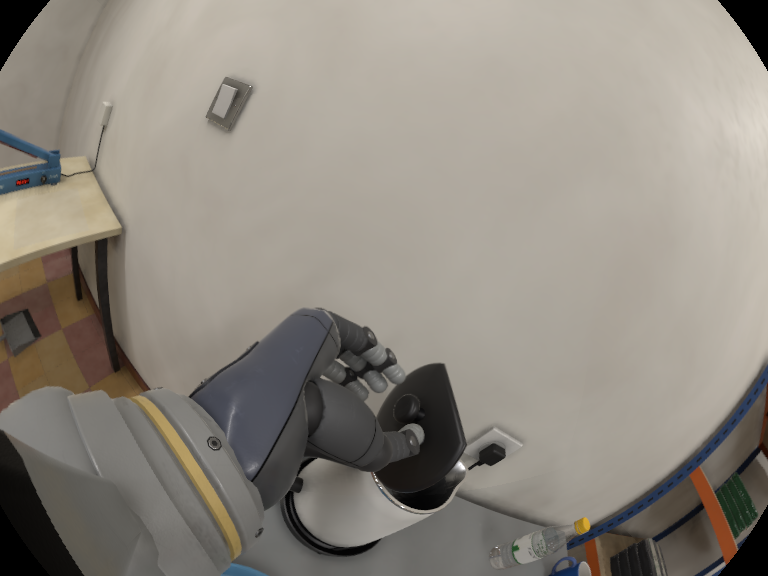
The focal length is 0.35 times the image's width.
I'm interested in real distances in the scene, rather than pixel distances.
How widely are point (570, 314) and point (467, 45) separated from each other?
388mm

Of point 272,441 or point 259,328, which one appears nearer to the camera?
point 272,441

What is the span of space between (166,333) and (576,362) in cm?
94.3

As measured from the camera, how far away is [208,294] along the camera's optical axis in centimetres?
46.3

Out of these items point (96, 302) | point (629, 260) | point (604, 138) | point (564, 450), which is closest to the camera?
point (604, 138)

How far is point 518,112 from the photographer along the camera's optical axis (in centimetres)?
24.7

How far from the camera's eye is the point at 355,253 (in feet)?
1.169

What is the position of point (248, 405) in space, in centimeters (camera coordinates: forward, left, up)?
(6.5, 3.9, -3.4)

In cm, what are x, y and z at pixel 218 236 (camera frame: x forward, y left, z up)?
(41.3, 30.1, 9.4)

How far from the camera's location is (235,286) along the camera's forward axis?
43.4cm

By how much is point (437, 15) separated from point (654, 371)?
0.663 meters

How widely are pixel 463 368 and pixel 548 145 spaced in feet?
1.072

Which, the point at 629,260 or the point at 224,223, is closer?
the point at 629,260

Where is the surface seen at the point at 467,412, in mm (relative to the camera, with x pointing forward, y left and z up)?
(389, -137, -204)

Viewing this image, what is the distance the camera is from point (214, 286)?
0.451 metres

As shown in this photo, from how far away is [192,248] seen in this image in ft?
1.448

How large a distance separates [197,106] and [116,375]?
1241 mm

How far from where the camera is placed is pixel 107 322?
2.044 ft

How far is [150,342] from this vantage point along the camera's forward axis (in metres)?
0.630

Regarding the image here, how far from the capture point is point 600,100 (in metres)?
0.203

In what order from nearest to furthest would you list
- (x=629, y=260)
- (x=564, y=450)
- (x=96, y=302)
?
(x=629, y=260), (x=564, y=450), (x=96, y=302)

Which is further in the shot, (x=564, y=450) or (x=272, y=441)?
(x=564, y=450)
